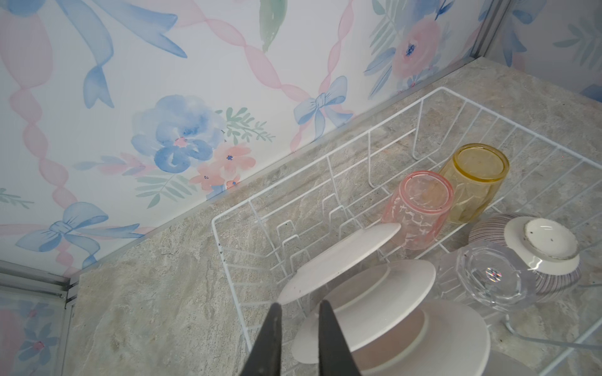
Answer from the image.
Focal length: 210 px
1. Would the pink tumbler be cut away before the middle if you cropped the photo bit by bit from its right side?
Options: no | yes
yes
2. When the pink tumbler is dragged toward the photo's centre, which side of it leads, left or right?
Options: left | right
left
